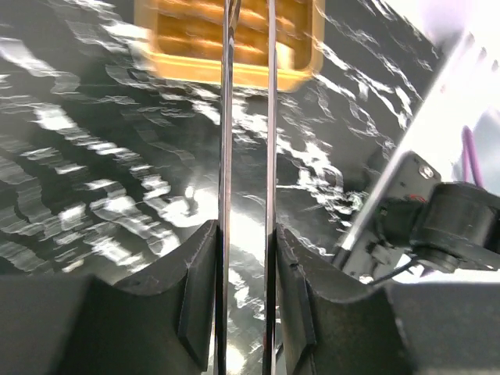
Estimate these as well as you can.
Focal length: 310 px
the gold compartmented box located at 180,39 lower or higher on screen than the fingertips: higher
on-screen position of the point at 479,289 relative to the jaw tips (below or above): below
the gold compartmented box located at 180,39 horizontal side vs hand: left
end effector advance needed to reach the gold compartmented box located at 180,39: 261 millimeters
